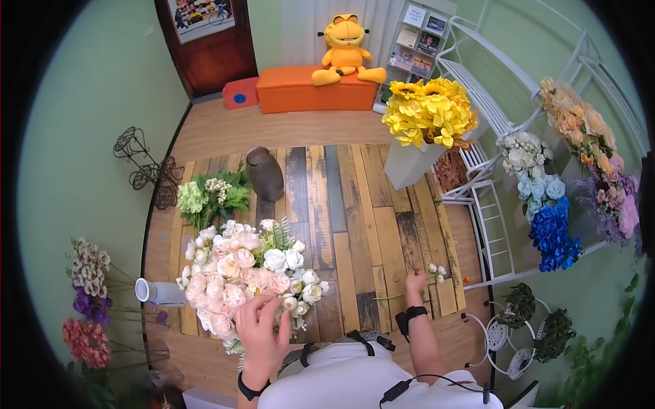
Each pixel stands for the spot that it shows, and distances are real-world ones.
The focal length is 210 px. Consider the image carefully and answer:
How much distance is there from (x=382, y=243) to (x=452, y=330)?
1.045 m

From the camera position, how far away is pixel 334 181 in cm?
84.6

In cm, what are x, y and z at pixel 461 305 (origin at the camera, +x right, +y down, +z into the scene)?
(49.4, 39.5, 64.6)

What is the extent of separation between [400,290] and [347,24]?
6.344 ft

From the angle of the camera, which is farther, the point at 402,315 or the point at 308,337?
the point at 308,337

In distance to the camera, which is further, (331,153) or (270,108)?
(270,108)

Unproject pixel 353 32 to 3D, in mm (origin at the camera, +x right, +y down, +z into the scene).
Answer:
(151, -1474, 1343)

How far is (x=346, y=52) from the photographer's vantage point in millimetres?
1515

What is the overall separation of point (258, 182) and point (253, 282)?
16.62 inches

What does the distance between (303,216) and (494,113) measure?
136.1 centimetres

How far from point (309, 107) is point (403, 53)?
1.036 meters

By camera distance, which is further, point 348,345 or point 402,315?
point 402,315

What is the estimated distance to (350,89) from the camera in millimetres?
1720

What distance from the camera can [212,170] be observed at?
828 mm

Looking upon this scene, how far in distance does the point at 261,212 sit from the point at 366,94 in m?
1.544

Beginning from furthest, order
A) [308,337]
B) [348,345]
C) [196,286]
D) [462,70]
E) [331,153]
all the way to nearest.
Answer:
[462,70] > [331,153] > [308,337] > [348,345] > [196,286]

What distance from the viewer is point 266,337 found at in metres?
0.229

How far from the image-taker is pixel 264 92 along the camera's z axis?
163.3 centimetres

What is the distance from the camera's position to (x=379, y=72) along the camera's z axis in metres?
1.568

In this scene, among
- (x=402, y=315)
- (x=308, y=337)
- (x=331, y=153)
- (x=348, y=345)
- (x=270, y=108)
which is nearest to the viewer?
(x=348, y=345)

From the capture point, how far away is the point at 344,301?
0.658 metres

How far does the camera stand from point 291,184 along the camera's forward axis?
828 millimetres

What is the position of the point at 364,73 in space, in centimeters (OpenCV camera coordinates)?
(25.3, -116.8, 158.3)
